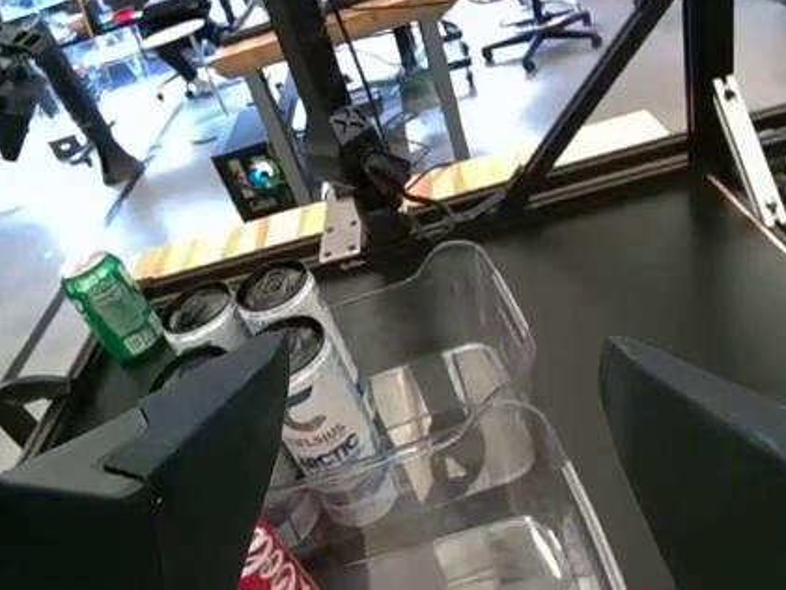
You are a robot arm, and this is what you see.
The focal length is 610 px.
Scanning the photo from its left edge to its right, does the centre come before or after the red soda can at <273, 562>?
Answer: After.
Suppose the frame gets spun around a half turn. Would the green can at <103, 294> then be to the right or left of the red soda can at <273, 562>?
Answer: Right.
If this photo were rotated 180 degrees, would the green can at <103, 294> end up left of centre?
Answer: No.
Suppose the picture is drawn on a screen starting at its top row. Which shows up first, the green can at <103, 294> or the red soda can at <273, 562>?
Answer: The green can.
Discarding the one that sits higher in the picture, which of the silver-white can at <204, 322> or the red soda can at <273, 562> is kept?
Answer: The red soda can.
